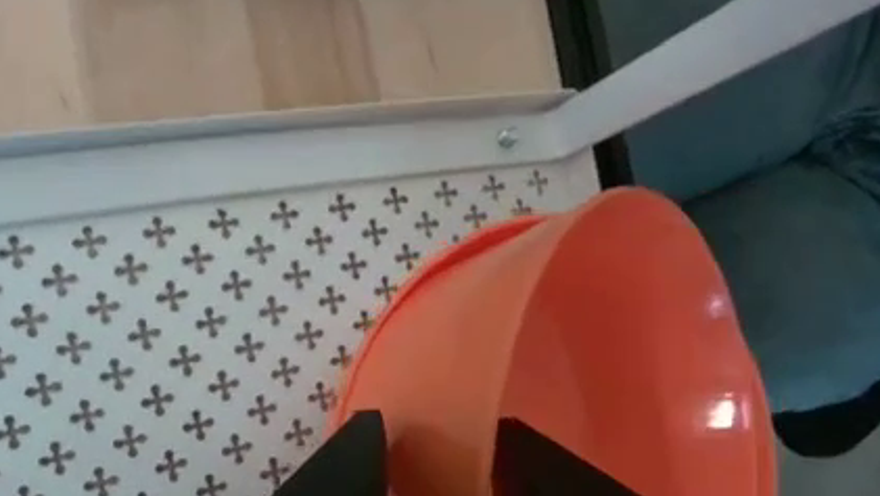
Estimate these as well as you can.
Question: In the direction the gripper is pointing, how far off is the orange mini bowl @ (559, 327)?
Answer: Close to 2.3 in.

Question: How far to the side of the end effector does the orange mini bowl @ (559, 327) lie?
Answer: My estimate is 1.3 in right.

